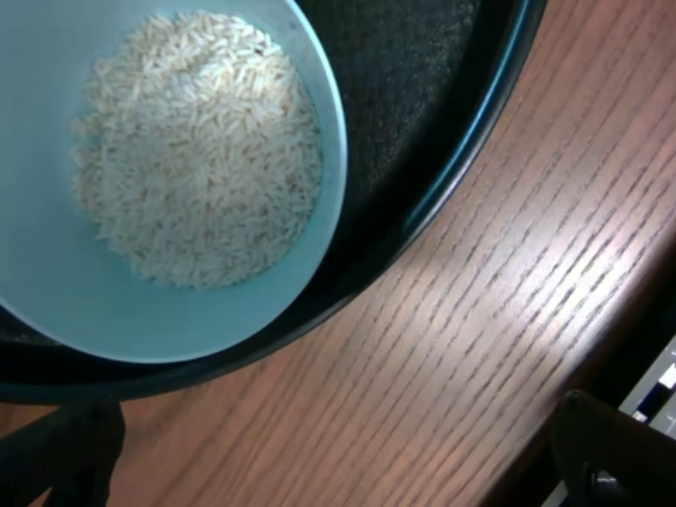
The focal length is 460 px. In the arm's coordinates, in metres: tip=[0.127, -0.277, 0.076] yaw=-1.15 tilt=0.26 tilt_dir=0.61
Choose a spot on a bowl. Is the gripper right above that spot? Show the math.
Bowl: pixel (7, 54)
Spot straight below the gripper: (350, 298)
Offset right in the picture ≈ -0.102 m
Offset up in the picture ≈ 0.083 m
Picture right, in the arm's axes = (cos(yaw), sin(yaw)) = (cos(-1.15), sin(-1.15)) = (0.408, -0.913)
Picture up, in the arm's axes = (-sin(yaw), cos(yaw)) = (0.913, 0.408)
Move = offset right · picture right + offset up · picture up = -0.102 · (0.408, -0.913) + 0.083 · (0.913, 0.408) = (0.034, 0.127) m
New position = tip + move = (0.127, -0.277) + (0.034, 0.127) = (0.161, -0.150) m
Distance to move = √(0.034² + 0.127²) = 0.131 m
Lined up (within 0.02 m)? 0.131 ≥ 0.02, so no
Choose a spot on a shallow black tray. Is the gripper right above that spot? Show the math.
Shallow black tray: pixel (427, 55)
Spot straight below the gripper: (350, 298)
Offset right in the picture ≈ 0.026 m
Offset up in the picture ≈ 0.087 m
Picture right, in the arm's axes = (cos(yaw), sin(yaw)) = (cos(-1.15), sin(-1.15)) = (0.408, -0.913)
Picture up, in the arm's axes = (-sin(yaw), cos(yaw)) = (0.913, 0.408)
Move = offset right · picture right + offset up · picture up = 0.026 · (0.408, -0.913) + 0.087 · (0.913, 0.408) = (0.090, 0.012) m
New position = tip + move = (0.127, -0.277) + (0.090, 0.012) = (0.217, -0.265) m
Distance to move = √(0.090² + 0.012²) = 0.091 m
Lined up (within 0.02 m)? 0.091 ≥ 0.02, so no
